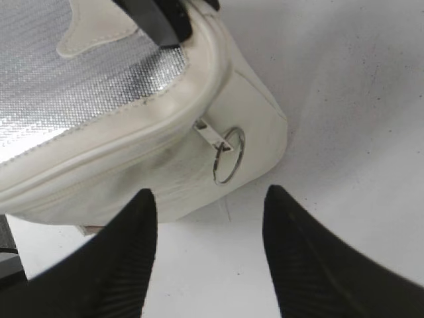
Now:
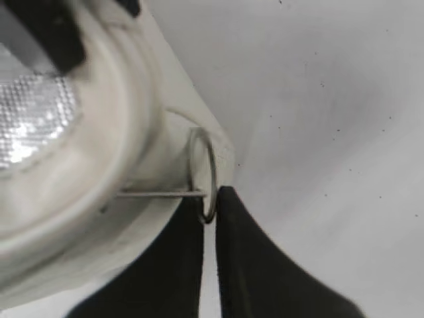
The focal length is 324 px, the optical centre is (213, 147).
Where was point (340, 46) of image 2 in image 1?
[378, 28]
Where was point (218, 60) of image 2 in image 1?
[273, 50]
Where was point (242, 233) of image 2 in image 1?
on the gripper
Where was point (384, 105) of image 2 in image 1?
[420, 74]
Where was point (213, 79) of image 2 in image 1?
[269, 66]
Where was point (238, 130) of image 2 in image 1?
[291, 104]
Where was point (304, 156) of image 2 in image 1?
[348, 121]
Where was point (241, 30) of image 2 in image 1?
[291, 23]
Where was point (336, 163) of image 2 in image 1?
[377, 126]
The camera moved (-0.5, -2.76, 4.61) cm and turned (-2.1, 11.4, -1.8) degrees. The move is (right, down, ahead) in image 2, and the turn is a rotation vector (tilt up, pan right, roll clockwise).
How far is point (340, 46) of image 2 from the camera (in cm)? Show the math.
In image 1: (378, 28)
Lens distortion: small
Corrected for the turn = (378, 28) rotated by (2.1, -11.4, 1.8) degrees = (308, 28)
Parallax in x = 308 - 340 = -32 px
Pixels from centre = 308 - 213 = 95 px
Depth = (focal length * move right - pixels from centre * move ahead) / parallax = (324 * (-0.5) - 95 * 4.61) / (-32) = (-162 - 437.95) / (-32) = -599.95 / (-32) = 18.7 cm
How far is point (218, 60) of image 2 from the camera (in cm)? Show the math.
In image 1: (273, 50)
Lens distortion: small
Corrected for the turn = (273, 50) rotated by (2.1, -11.4, 1.8) degrees = (211, 40)
Parallax in y = 40 - 60 = -20 px
Pixels from centre = 40 - 147 = -107 px
Depth = (focal length * move down - pixels from centre * move ahead) / parallax = (324 * (-2.76) - (-107) * 4.61) / (-20) = (-894.24 - (-493.27)) / (-20) = -400.97 / (-20) = 20.0 cm
